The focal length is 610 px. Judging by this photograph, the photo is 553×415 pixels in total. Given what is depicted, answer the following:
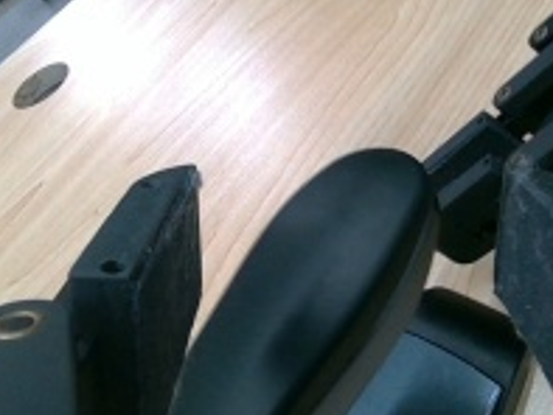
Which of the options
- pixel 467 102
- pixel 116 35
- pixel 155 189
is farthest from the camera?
pixel 116 35

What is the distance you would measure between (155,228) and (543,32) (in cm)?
16.1

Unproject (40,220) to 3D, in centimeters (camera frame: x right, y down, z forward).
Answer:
(-13.7, 0.7, 35.6)

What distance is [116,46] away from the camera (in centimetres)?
45.8

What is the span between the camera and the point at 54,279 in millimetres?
319

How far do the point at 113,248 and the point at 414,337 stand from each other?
0.15 metres

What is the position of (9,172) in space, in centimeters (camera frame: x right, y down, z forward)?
(-17.5, -2.3, 40.2)

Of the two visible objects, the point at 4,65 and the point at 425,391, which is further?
the point at 4,65

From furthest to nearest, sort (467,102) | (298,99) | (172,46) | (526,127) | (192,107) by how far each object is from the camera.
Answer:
1. (172,46)
2. (192,107)
3. (298,99)
4. (467,102)
5. (526,127)

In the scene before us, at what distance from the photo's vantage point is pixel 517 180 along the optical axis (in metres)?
0.10

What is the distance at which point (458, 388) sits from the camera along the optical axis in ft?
0.62

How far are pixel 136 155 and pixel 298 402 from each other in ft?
0.93

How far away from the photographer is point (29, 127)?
16.93 inches

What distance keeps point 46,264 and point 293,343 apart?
0.26m

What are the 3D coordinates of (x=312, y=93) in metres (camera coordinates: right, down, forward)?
(0.020, -0.062, 0.328)

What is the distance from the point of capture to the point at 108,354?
0.07m

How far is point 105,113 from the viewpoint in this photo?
0.40m

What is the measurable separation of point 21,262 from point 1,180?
8.6 centimetres

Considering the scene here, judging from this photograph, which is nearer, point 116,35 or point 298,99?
point 298,99

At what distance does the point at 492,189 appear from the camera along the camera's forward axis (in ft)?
0.60

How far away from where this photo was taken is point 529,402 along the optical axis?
0.19 metres
